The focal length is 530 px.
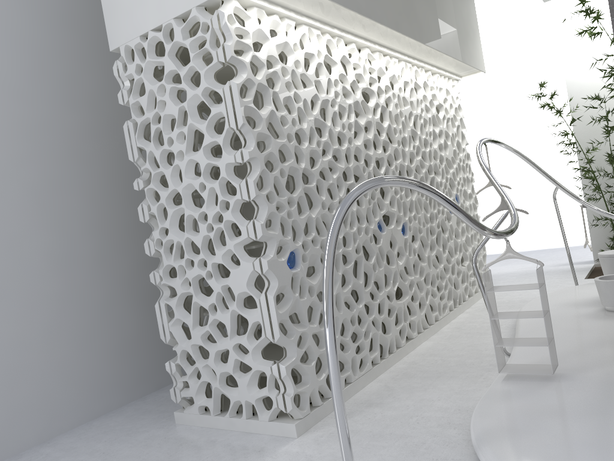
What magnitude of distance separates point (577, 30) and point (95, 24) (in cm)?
709

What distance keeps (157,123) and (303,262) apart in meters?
1.58

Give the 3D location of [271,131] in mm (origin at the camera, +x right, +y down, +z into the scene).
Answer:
(-273, -759, 4069)

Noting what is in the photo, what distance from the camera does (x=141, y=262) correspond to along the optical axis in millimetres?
5559

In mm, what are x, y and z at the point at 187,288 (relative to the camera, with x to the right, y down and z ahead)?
(-942, 456, 4187)

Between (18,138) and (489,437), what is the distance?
439 centimetres

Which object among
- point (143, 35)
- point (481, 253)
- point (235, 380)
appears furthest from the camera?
point (481, 253)

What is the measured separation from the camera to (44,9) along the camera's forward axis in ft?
16.5

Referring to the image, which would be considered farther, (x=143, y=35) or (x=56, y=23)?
(x=56, y=23)

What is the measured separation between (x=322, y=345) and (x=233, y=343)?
700mm

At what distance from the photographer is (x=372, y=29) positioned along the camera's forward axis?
5038mm

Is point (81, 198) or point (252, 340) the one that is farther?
point (81, 198)

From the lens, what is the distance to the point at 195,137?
4067mm

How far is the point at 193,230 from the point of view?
418cm

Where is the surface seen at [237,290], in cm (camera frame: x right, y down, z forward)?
(-51, 43, 386)

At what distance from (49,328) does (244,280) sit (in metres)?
2.08

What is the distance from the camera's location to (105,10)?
4317 mm

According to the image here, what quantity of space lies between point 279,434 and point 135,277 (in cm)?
250

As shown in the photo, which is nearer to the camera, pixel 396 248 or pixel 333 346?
pixel 333 346

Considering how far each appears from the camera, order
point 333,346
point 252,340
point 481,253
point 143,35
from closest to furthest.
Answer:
point 333,346
point 252,340
point 143,35
point 481,253

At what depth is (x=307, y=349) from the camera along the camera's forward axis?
3.98 meters

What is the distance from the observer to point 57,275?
4798 millimetres

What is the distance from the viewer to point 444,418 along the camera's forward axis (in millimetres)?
3618
